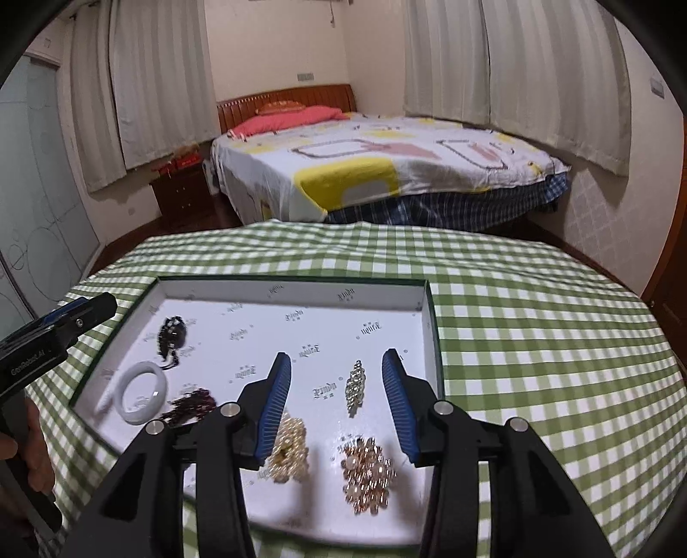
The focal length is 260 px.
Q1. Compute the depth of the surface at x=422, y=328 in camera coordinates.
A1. 22.9 cm

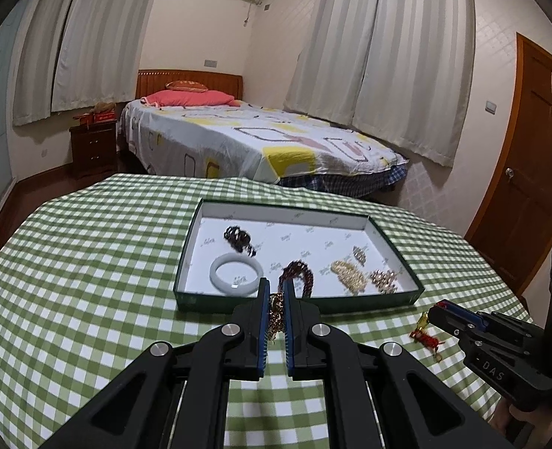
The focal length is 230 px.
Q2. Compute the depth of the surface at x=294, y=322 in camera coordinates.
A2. 8.2 cm

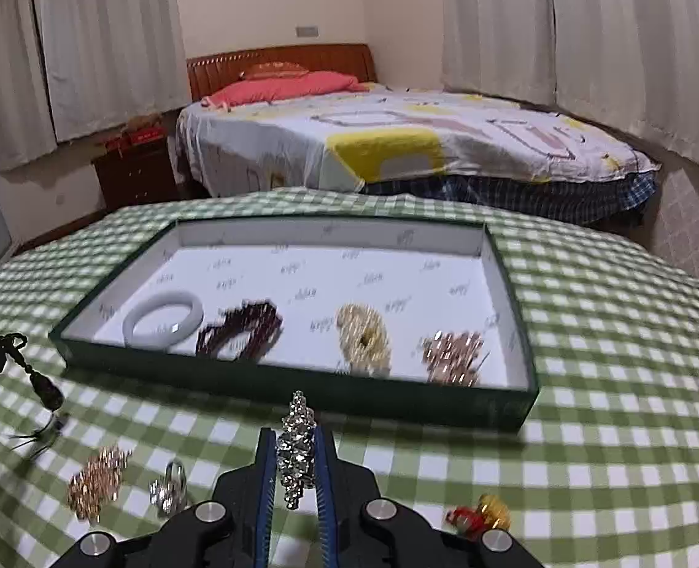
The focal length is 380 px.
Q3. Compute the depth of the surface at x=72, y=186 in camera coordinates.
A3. 194.7 cm

